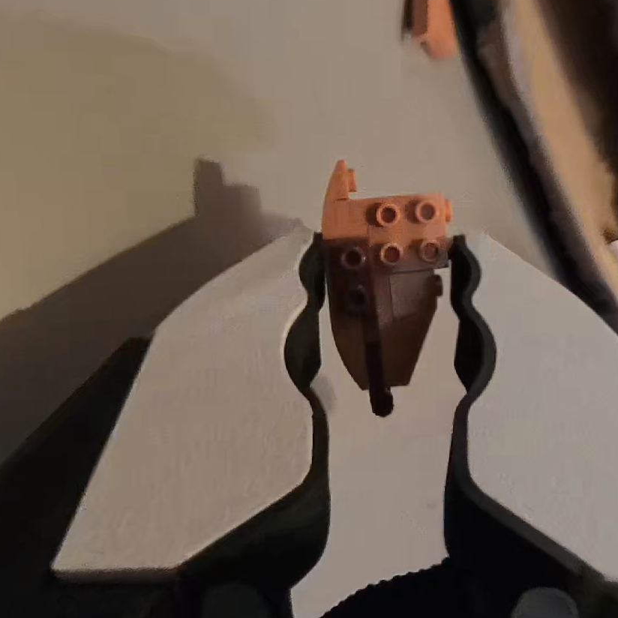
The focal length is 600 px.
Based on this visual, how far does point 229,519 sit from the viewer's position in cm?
7.1

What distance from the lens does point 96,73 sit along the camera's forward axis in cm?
13.3

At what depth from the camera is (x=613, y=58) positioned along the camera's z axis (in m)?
0.392

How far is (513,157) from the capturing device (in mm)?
275

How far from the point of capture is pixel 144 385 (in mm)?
90

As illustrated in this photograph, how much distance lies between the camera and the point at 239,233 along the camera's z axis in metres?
0.156

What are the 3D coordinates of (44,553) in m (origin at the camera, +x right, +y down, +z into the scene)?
(-0.027, 0.025, 0.070)

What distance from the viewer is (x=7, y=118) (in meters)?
0.120

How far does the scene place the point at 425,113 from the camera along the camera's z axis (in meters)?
0.223

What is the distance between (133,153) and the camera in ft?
0.451
